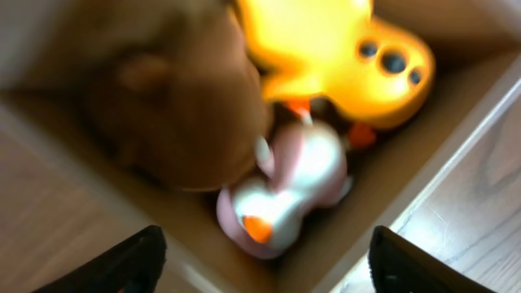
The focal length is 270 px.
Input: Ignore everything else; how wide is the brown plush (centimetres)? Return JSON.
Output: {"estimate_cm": 9.1}
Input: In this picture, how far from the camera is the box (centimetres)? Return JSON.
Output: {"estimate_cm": 13.4}
